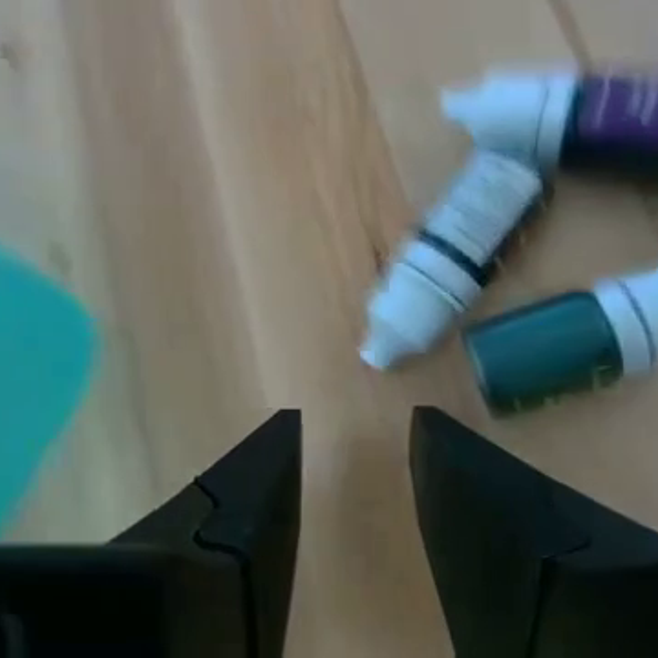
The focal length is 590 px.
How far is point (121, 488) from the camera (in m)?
0.145
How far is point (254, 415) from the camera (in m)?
0.137
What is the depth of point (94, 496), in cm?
14.7
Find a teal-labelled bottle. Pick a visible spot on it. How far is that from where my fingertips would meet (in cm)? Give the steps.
Where the fingertips would meet: at (360, 438), depth ~ 11.0 cm
Teal-labelled bottle: at (549, 348), depth ~ 10.1 cm
Ahead = object depth - fingertip depth = 10.1 - 11.0 = -0.9 cm
Right of the fingertips ~ 3.2 cm
Down from the fingertips ~ -1.7 cm
Straight-line distance = sqrt(ahead**2 + right**2 + down**2) = sqrt((-0.9)**2 + 3.2**2 + (-1.7)**2) = 3.7 cm
